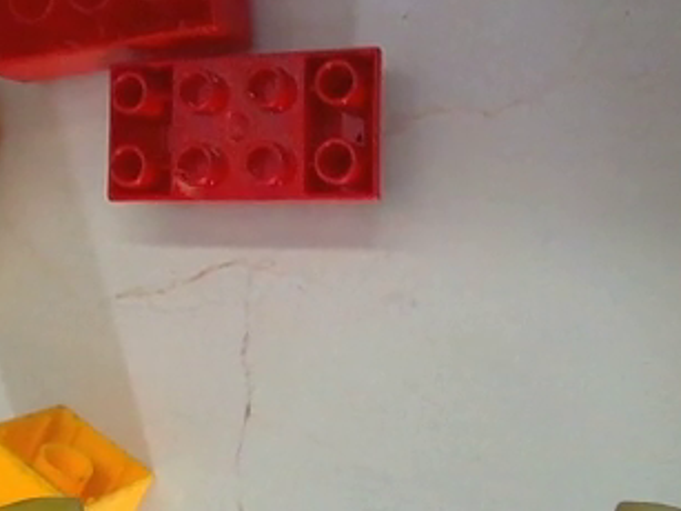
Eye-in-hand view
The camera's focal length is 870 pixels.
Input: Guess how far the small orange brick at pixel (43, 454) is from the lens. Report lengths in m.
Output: 0.197 m
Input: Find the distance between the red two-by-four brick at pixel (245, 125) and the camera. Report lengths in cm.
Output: 18.6 cm
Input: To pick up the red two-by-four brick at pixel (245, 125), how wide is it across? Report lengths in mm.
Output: 31 mm
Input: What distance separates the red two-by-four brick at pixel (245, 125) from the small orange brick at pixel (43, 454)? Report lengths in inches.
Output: 3.4 in
